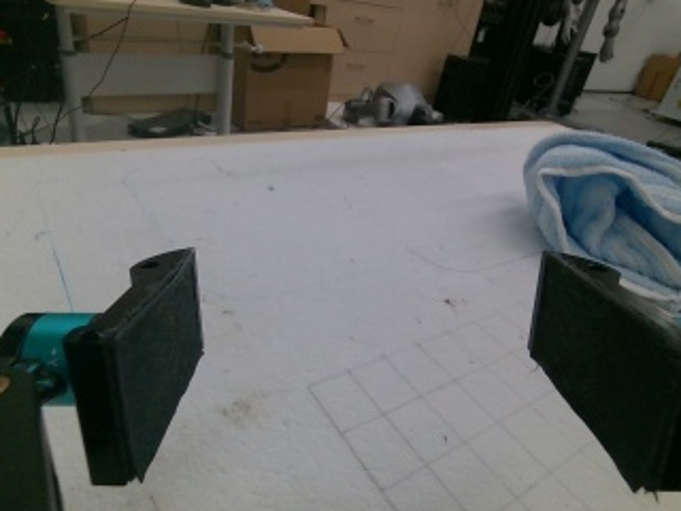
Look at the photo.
Say whether the surface at (367, 388) is located less than 14 centimeters from the camera that shot this. Yes or no?
No
What's the distance from my viewpoint to the surface at (143, 103)? Use centimeters.
~224.7 centimeters
I want to know how far the surface at (367, 388) is from the surface at (677, 333). Use centimeters.
~13.3 centimeters
depth from camera for the surface at (503, 399)
Use centimeters.
~19.6 centimeters
i need the depth for the surface at (677, 333)
Use centimeters.
~6.7 centimeters
What is the depth value of the surface at (339, 314)? Use centimeters.
~22.6 centimeters
Determine whether the surface at (194, 237) or the surface at (299, 196) is closer to the camera.
The surface at (194, 237)
